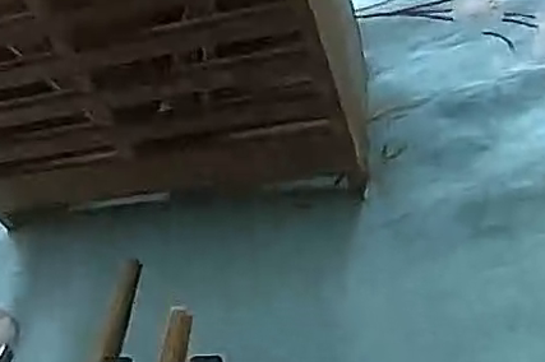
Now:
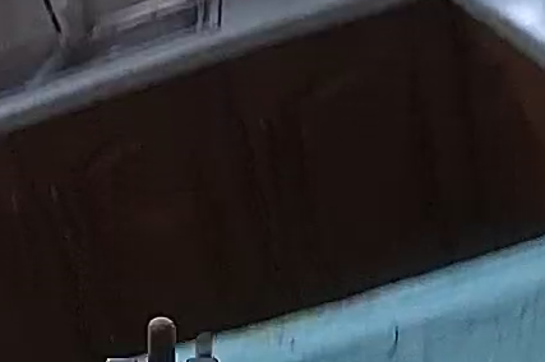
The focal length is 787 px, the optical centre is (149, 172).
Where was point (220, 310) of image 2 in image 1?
out of view
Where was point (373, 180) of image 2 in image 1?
out of view
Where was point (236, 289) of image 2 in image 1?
out of view
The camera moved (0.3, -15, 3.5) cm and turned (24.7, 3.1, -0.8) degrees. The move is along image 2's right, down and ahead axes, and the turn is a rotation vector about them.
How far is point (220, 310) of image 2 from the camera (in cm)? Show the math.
Match in image 1: out of view, so can't triangulate
Depth by eye ≈ 128.3 cm
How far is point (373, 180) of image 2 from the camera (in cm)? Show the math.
Match in image 1: out of view, so can't triangulate
Depth by eye ≈ 117.5 cm
